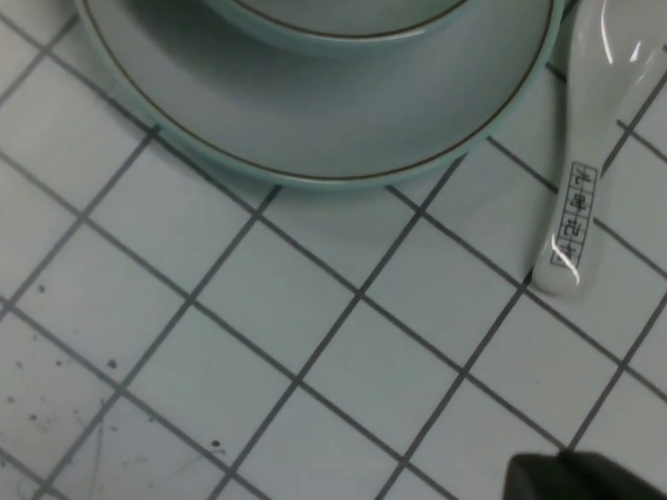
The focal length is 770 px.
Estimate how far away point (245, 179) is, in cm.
28.4
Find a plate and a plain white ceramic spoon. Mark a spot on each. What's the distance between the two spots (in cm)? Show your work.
Plate: at (314, 123), depth ~ 28.0 cm
Plain white ceramic spoon: at (625, 20), depth ~ 29.1 cm
Gap across the image ~ 12.3 cm
Depth gap = 29.1 - 28.0 = 1.1 cm
Total distance = sqrt(gap across the image**2 + depth gap**2) = sqrt(12.3**2 + 1.1**2) = 12.3 cm
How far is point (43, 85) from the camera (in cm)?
27.8
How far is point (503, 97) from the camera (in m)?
0.280
